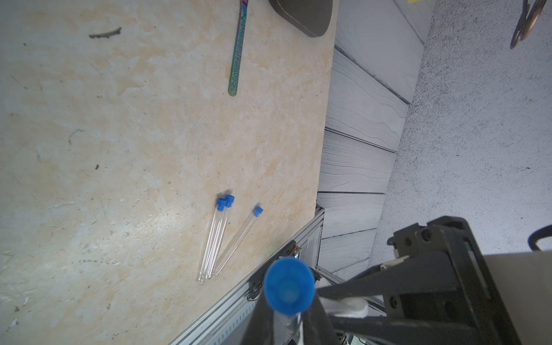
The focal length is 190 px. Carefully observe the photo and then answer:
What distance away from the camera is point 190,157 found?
28.8 centimetres

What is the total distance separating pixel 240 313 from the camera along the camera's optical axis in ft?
1.641

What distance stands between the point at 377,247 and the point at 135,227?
2.387 feet

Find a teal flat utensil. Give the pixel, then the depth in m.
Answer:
(237, 60), 0.303 m

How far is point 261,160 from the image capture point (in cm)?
41.5

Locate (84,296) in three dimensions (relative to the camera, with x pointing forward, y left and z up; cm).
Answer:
(22.9, 23.6, -12.6)

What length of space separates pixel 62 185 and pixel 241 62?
26.7 centimetres

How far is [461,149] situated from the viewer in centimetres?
49.2

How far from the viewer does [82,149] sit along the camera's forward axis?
0.195 meters

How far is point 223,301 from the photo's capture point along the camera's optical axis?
0.440 m

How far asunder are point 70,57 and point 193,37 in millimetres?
128

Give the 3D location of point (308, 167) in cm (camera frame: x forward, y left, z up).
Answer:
(59.9, -8.2, 4.4)

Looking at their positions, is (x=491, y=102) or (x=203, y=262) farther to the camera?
(x=491, y=102)

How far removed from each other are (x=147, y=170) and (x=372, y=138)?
0.596 metres

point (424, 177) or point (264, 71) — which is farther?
point (424, 177)

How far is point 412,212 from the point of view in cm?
60.6

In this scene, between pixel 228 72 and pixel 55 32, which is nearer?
pixel 55 32

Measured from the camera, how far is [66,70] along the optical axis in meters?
0.173
